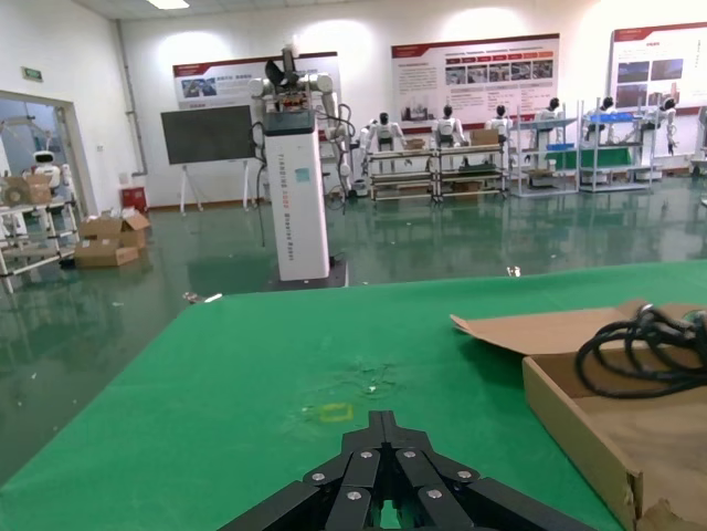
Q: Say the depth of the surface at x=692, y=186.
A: around 523.1 centimeters
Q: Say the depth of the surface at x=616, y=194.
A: around 520.8 centimeters
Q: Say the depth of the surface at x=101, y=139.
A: around 562.7 centimeters
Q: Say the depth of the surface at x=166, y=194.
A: around 637.2 centimeters
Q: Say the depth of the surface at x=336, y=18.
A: around 566.8 centimeters
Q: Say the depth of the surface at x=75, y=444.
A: around 44.9 centimeters
